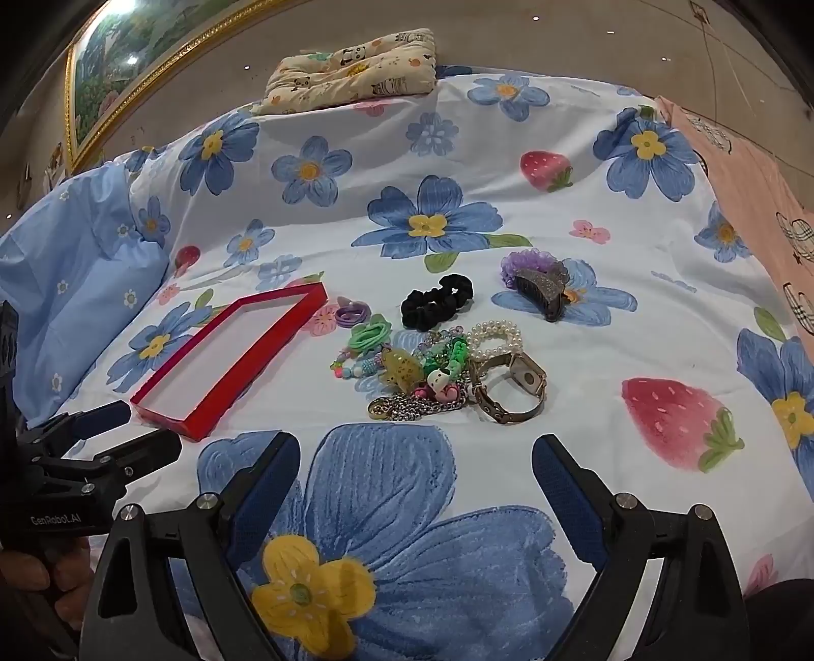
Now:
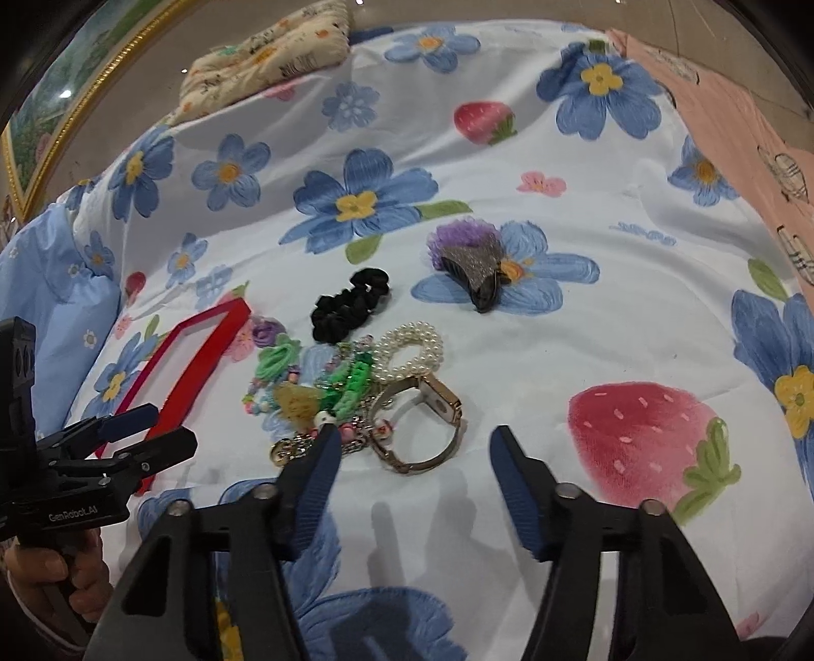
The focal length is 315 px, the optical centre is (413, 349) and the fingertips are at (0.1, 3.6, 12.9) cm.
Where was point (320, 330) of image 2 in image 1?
[412, 317]
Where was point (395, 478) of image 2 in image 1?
[496, 426]
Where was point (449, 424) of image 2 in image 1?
[532, 395]
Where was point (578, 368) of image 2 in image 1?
[625, 366]
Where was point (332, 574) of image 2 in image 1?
[447, 500]
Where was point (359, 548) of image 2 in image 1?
[474, 476]
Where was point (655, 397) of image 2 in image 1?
[679, 389]
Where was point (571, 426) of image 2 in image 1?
[623, 398]
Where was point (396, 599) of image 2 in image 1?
[506, 517]
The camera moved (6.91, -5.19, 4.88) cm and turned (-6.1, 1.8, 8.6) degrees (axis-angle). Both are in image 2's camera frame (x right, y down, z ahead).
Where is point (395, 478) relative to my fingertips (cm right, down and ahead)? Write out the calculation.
Match in image 1: (496, 426)
Lens distortion: small
With the camera's turn undone = (496, 426) rotated by (6.1, -1.8, -8.6) degrees = (492, 379)
Parallax in y = 379 − 478 = -99 px
Pixels from centre = 379 − 349 = 30 px
Depth = (focal length × move down − pixels from centre × move ahead) ÷ parallax = (315 × (-5.19) − 30 × 4.88) ÷ (-99) = (-1634.85 − 146.4) ÷ (-99) = -1781.25 ÷ (-99) = 18.0 cm
Right of the camera ≈ -1.1 cm
Down from the camera ≈ 7.9 cm
Offset = (right, down, depth) − fingertips = (-1.1, 7.9, 18.0) − (0.1, 3.6, 12.9) = (-1.2, 4.3, 5.1) cm
If I closed now, would that point be between the fingertips? no
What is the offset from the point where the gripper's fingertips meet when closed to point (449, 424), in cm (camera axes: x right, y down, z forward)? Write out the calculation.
Match in image 1: (532, 395)
Lens distortion: small
With the camera's turn undone = (532, 395) rotated by (6.1, -1.8, -8.6) degrees = (523, 344)
Parallax in y = 344 − 424 = -80 px
Pixels from centre = 344 − 349 = -5 px
Depth = (focal length × move down − pixels from centre × move ahead) ÷ parallax = (315 × (-5.19) − (-5) × 4.88) ÷ (-80) = (-1634.85 − (-24.4)) ÷ (-80) = -1610.45 ÷ (-80) = 20.1 cm
Right of the camera ≈ 2.4 cm
Down from the camera ≈ 5.0 cm
Offset = (right, down, depth) − fingertips = (2.4, 5.0, 20.1) − (0.1, 3.6, 12.9) = (2.3, 1.4, 7.2) cm
If I closed now, would that point be between the fingertips? no
